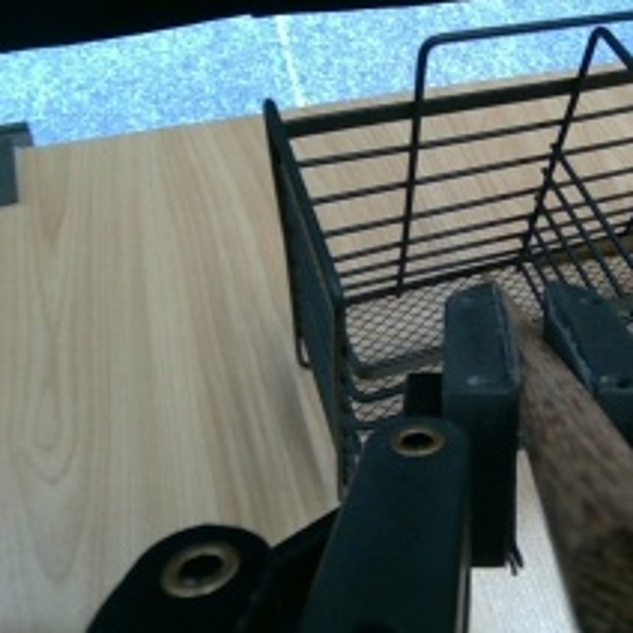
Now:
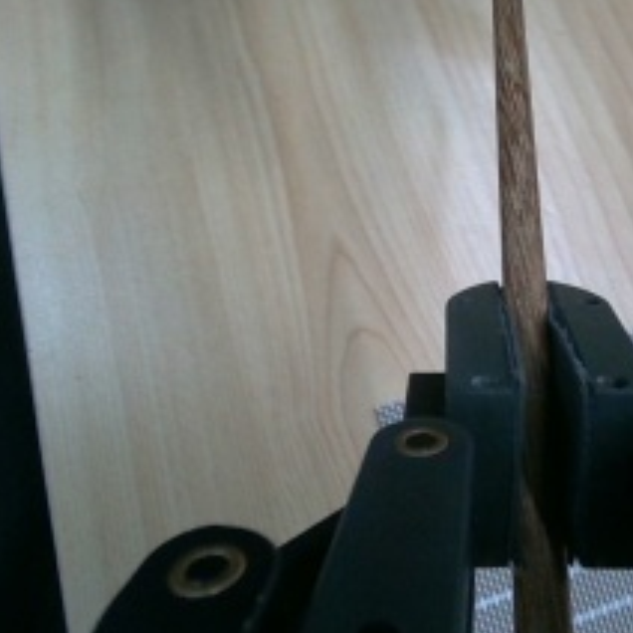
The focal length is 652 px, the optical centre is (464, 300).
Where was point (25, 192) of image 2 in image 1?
out of view
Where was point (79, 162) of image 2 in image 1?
out of view
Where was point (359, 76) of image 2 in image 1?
out of view
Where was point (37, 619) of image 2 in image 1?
out of view
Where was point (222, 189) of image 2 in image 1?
out of view
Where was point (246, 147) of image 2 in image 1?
out of view
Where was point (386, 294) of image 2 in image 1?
out of view
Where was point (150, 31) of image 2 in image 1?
out of view
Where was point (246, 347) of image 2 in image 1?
out of view
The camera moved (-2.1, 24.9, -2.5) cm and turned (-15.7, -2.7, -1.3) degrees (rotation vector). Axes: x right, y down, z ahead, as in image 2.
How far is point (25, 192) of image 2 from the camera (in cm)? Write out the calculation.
In image 1: out of view, so can't triangulate
Depth by eye ≈ 21.3 cm
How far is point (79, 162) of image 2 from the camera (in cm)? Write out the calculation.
In image 1: out of view, so can't triangulate
Depth by eye ≈ 21.8 cm
